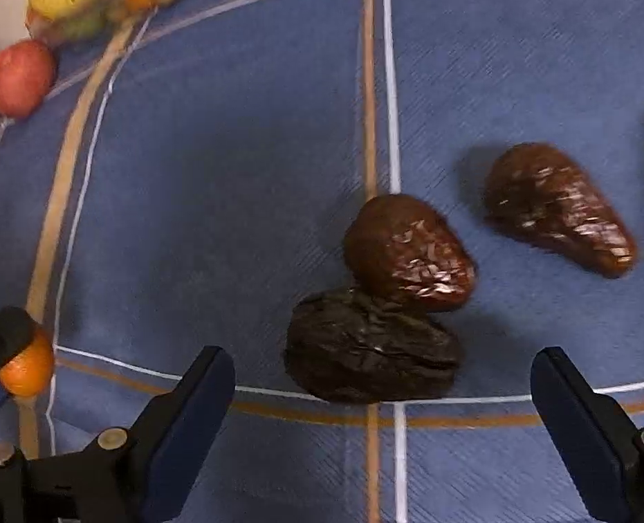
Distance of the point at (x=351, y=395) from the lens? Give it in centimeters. approx. 13 centimeters
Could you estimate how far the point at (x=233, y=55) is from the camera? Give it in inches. approx. 9 inches
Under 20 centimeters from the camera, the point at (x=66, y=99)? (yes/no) no
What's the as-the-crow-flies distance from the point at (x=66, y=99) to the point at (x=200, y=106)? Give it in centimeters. approx. 19 centimeters
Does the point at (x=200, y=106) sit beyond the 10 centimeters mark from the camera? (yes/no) yes
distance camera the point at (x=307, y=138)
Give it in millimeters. approx. 183 millimeters
